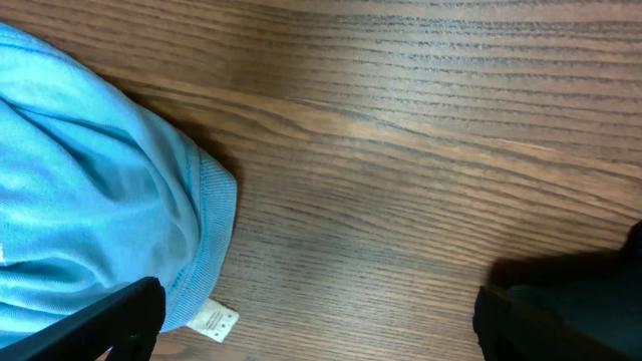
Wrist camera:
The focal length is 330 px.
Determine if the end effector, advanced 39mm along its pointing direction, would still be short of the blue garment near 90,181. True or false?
True
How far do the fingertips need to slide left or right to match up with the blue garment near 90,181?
11.2cm left
